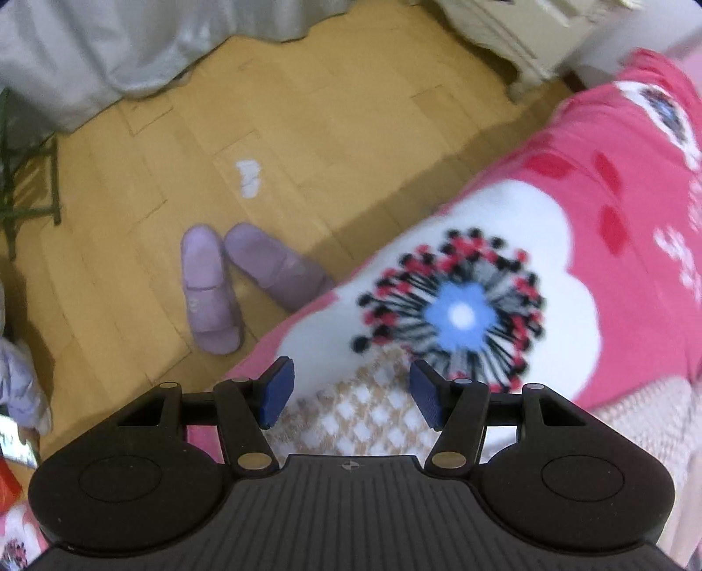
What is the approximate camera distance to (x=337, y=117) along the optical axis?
71.7 centimetres

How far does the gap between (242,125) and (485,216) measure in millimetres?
676

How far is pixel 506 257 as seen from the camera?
0.190 meters

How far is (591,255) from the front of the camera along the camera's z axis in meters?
0.195

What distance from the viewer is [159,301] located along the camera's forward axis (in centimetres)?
61.5

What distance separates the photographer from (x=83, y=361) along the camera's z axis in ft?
1.845

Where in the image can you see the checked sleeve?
(363,417)

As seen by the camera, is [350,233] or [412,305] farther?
[350,233]

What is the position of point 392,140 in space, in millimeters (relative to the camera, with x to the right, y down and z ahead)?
(95, -358, 739)

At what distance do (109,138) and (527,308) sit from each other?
945mm

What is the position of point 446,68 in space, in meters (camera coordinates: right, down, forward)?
(0.280, -0.656, 0.790)

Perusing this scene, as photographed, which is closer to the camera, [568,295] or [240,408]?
[240,408]

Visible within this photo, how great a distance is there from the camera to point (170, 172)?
635 millimetres

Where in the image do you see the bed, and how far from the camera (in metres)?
(614, 183), 0.217 metres

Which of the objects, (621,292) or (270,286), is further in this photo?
(270,286)

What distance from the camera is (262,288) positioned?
0.646m

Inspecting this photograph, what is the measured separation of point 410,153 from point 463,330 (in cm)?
67.2

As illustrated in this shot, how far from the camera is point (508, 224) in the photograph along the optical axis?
0.197 m

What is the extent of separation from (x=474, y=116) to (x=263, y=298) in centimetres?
74.8
